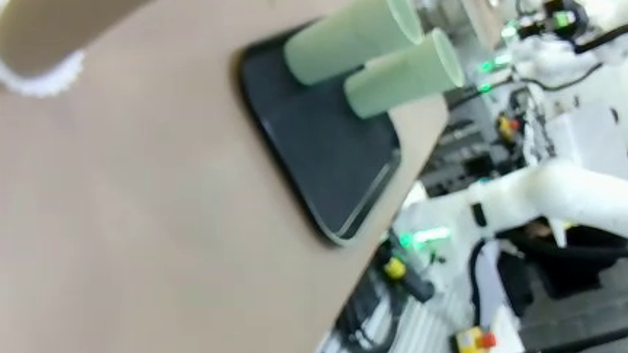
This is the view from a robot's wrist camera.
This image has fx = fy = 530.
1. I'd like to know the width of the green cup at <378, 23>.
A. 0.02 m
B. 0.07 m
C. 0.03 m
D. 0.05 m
B
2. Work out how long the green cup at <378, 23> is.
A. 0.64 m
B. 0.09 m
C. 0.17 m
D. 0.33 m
C
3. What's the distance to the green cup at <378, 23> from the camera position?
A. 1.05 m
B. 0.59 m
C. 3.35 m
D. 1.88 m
B
